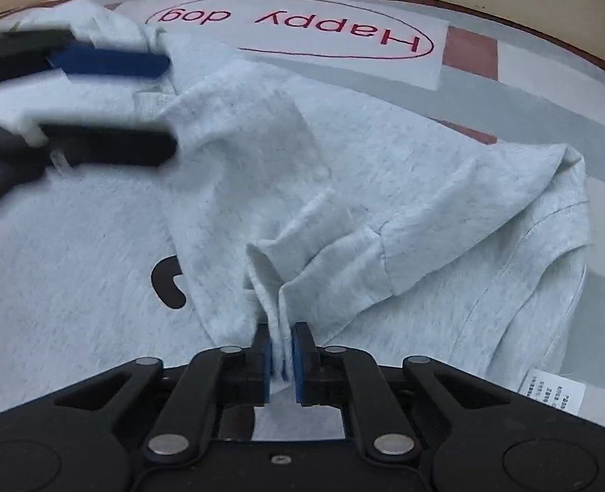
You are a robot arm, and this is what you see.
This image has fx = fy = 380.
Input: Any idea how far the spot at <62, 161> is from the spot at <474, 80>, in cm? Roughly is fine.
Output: 27
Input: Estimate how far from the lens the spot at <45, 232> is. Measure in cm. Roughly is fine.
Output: 22
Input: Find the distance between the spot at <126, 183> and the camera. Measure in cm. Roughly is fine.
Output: 23
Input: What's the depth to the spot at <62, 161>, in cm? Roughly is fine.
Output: 14
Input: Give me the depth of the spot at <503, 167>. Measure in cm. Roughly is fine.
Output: 17
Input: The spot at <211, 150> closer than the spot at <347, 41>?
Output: Yes
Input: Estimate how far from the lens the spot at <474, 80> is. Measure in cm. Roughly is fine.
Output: 24
